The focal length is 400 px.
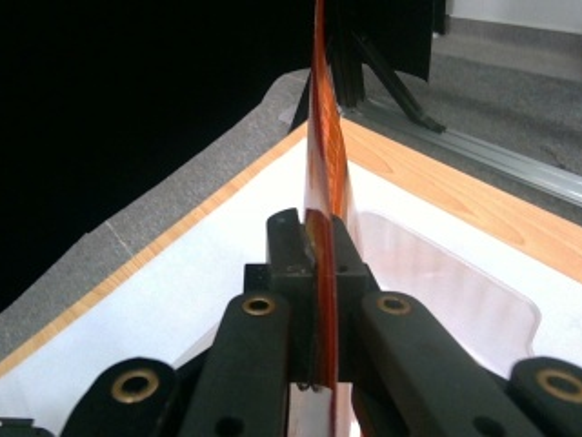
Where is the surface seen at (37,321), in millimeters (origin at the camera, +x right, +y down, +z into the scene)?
(-776, 315, 1152)

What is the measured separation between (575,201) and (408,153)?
0.85 metres

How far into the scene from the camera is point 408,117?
4.463 ft

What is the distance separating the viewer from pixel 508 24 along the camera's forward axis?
1459 mm

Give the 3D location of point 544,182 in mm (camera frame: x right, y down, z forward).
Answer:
(676, -95, 1094)

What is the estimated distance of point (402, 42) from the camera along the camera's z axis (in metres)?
1.24

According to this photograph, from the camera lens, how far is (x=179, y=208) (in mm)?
1303

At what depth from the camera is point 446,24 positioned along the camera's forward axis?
5.304 ft

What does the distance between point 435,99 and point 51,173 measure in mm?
1248

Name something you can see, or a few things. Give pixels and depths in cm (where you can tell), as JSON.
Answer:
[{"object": "container", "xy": [451, 288], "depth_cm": 25.8}, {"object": "bag", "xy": [326, 155]}]

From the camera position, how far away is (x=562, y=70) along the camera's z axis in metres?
1.37

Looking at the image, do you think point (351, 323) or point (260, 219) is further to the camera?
point (260, 219)

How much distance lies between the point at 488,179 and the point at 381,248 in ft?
3.33

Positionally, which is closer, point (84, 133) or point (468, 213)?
point (468, 213)

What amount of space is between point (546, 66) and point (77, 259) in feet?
5.66

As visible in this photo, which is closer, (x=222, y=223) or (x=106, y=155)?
(x=222, y=223)

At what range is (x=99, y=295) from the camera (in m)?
0.41

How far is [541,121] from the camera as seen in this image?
125.6cm
